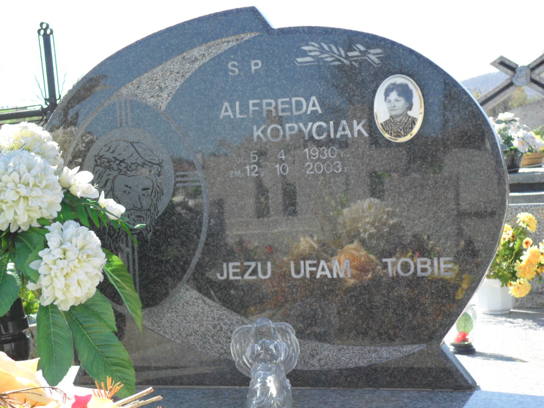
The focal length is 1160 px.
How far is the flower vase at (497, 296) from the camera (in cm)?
337.8
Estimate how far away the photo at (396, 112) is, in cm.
250.0
